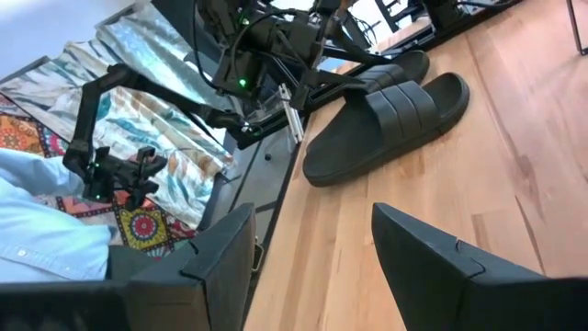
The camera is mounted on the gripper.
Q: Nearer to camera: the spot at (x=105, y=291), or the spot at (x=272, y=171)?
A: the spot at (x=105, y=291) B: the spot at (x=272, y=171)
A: A
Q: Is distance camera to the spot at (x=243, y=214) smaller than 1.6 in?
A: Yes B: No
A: B
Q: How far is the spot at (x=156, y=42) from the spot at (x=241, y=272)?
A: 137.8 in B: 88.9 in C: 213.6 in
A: A
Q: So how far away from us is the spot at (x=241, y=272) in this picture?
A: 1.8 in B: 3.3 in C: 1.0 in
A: B
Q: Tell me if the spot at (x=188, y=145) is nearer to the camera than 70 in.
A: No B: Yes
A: A
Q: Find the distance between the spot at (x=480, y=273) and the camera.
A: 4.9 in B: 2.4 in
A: B
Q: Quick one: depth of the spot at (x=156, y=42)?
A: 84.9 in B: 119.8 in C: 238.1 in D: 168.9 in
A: B
